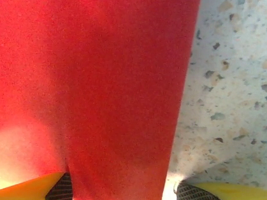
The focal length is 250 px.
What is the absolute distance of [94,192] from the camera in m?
0.093

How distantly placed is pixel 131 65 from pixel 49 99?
3.1 cm

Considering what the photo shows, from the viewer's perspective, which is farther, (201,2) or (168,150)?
(168,150)

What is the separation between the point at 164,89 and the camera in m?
0.071

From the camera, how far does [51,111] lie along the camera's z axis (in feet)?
0.269

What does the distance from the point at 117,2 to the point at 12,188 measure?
6.3cm

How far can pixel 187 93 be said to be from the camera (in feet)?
0.234

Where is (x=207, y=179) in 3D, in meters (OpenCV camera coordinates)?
(0.025, 0.027, 0.084)

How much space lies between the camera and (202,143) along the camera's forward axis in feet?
0.256

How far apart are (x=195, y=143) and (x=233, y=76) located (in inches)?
0.95

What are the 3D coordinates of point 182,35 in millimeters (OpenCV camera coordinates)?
(12, -16, 63)

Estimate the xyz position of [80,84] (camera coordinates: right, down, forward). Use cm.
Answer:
(-1.6, -0.5, 7.5)

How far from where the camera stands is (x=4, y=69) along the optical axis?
0.078 m

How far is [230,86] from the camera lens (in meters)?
0.068

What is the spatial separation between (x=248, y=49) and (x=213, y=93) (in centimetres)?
1.5

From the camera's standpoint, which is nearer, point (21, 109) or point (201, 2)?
point (201, 2)

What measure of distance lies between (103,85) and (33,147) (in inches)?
1.54

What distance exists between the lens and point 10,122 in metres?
0.087

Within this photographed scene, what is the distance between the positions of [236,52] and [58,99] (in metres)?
0.054

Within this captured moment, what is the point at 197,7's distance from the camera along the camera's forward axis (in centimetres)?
6.0
